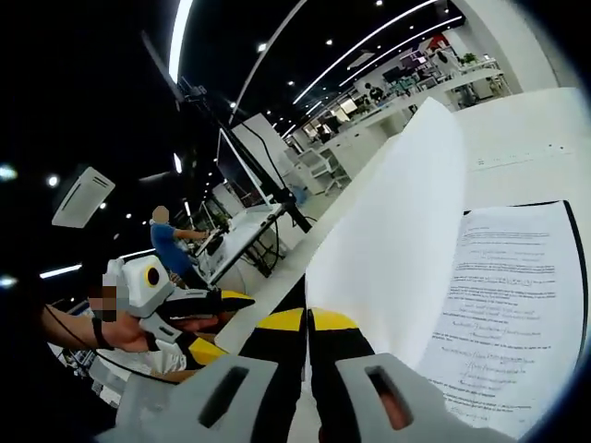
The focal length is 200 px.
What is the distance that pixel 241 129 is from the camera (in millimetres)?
4152

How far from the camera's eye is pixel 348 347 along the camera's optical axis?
0.07 meters

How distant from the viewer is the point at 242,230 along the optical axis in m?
0.56

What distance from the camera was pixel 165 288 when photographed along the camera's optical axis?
0.697 ft

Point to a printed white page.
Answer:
(508,295)

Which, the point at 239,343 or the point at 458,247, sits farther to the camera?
the point at 239,343

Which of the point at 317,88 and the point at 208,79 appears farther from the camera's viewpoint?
the point at 317,88

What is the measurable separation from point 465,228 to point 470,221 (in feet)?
0.05

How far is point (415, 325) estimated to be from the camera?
149 mm

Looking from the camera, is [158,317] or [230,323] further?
[230,323]

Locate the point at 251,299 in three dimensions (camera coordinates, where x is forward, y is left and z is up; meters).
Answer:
(0.257, 0.073, -0.105)

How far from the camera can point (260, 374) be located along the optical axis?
48mm

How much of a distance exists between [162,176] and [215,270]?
56.37 inches

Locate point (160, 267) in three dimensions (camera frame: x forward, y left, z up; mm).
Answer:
(206, 191, -55)

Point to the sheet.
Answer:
(397, 232)

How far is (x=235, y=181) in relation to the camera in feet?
1.90

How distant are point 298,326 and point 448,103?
7.634 feet

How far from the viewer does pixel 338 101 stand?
475.0 cm

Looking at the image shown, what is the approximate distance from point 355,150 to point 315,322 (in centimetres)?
271.3
